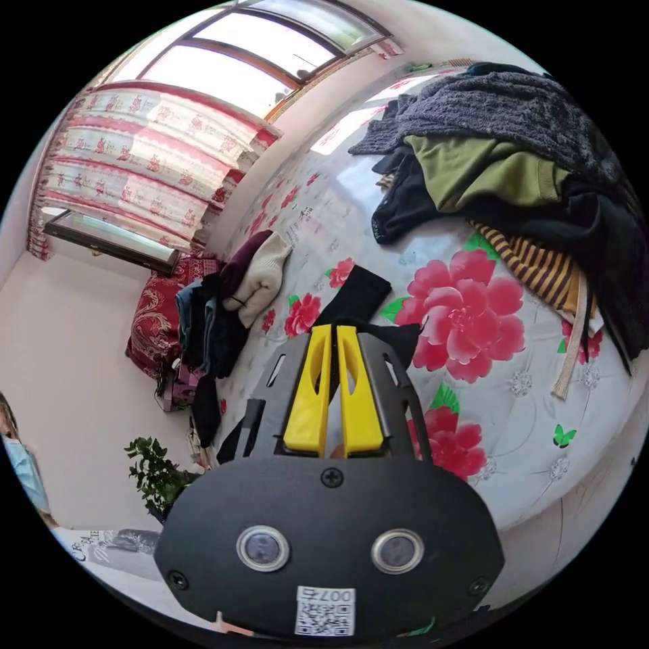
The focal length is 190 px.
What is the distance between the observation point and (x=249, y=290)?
2.351 ft

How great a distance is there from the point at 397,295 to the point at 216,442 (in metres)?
1.153

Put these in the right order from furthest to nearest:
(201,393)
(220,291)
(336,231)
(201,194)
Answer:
(201,194), (201,393), (220,291), (336,231)

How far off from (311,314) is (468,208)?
0.470 meters

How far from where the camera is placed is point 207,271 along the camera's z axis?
5.090ft

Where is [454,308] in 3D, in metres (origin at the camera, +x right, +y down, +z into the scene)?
(0.229, -0.038, 0.282)

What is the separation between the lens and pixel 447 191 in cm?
25.0

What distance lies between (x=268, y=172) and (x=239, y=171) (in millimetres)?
276

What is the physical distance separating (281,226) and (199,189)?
3.937 feet

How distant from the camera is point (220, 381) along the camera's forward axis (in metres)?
0.988

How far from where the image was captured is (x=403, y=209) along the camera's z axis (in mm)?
372

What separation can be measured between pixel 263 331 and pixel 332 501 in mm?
744

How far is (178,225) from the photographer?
1361 mm

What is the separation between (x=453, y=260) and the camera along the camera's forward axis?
0.970ft

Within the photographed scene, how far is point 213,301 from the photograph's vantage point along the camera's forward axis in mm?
700

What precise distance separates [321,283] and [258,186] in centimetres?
164.2

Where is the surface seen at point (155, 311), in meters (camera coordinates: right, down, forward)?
(-1.274, -0.146, 1.103)

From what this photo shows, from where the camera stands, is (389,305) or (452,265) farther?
(389,305)

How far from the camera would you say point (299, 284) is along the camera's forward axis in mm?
642

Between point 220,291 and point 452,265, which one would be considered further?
point 220,291

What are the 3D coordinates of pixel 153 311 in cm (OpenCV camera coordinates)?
(-129.0, -14.6, 109.4)

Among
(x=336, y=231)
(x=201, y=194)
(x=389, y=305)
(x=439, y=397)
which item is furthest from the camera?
(x=201, y=194)

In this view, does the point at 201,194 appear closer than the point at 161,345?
No
